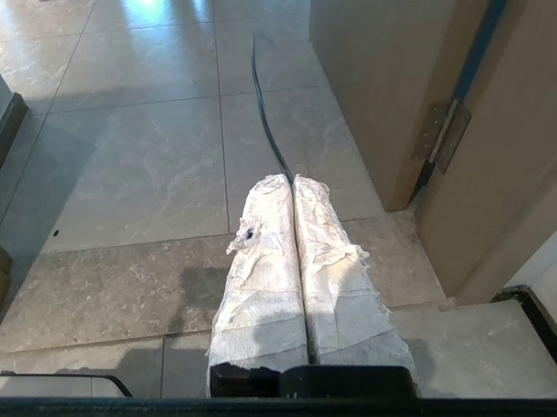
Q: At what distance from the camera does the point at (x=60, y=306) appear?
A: Estimated at 794 mm.
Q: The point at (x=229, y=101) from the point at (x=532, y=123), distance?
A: That's roughly 952 mm.
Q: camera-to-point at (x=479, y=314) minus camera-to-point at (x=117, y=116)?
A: Close to -424 mm.
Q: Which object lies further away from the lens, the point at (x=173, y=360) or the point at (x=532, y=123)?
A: The point at (x=173, y=360) lies farther out.
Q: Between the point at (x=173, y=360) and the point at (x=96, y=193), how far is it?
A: Around 538 mm, point to point.
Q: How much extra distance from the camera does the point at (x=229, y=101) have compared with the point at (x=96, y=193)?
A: 283 mm more distance.
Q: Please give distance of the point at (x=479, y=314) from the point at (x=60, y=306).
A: Just about 910 mm.
